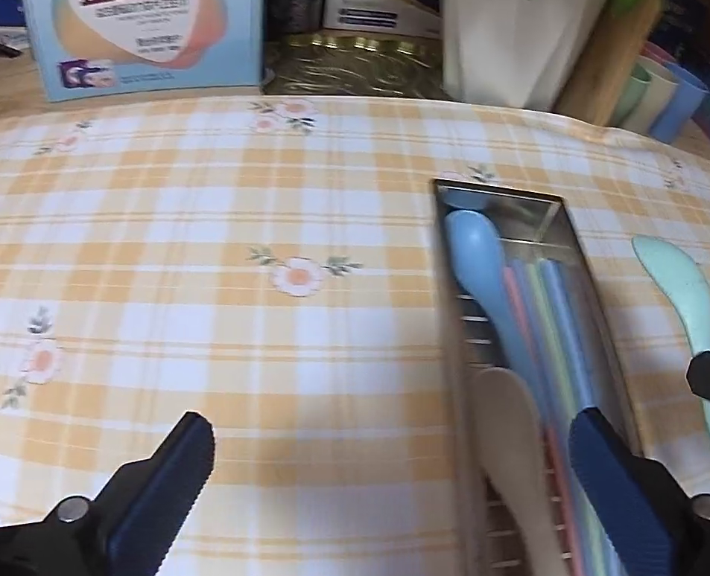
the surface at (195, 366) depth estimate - 23.1 cm.
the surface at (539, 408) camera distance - 21.6 cm.
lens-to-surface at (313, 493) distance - 19.8 cm.
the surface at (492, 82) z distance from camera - 40.6 cm.
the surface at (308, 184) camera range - 32.7 cm.
